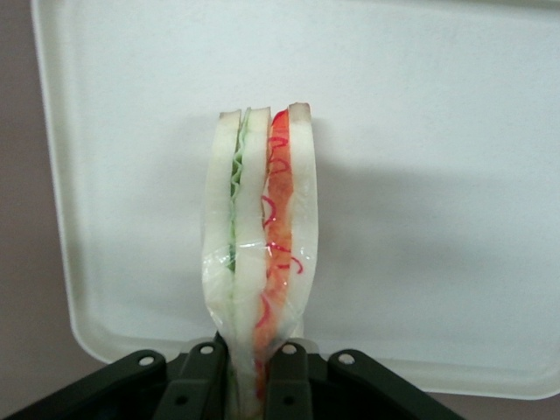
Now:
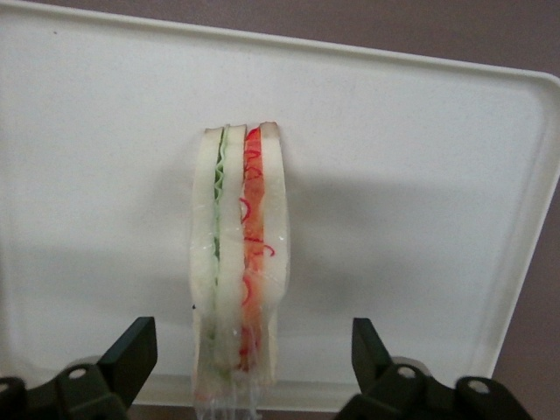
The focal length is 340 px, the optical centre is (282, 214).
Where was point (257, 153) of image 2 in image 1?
moved
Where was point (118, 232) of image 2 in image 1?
[195, 197]
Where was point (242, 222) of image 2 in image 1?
moved
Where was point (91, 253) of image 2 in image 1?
[167, 219]
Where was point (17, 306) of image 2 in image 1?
[95, 272]
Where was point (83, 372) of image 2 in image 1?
on the gripper
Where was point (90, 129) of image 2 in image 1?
[171, 87]
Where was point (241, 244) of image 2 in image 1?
moved
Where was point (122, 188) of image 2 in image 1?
[201, 150]
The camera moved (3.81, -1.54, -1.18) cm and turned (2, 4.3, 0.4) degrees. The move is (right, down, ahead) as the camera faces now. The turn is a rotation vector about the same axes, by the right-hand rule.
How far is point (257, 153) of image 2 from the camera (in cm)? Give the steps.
Match in image 1: it moved, so can't triangulate
Depth ≈ 19.3 cm
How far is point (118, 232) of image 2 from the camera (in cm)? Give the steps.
Match in image 1: (195, 197)
Lens distortion: small
Corrected for the turn = (195, 197) rotated by (-2, -4.3, -0.4) degrees = (167, 209)
Parallax in x = 167 − 118 = 49 px
Pixels from centre = 167 − 282 = -115 px
Depth = (focal length × move right − pixels from centre × move ahead) / parallax = (340 × 3.81 − (-115) × (-1.18)) / 49 = (1295.4 − 135.7) / 49 = 1159.7 / 49 = 23.7 cm
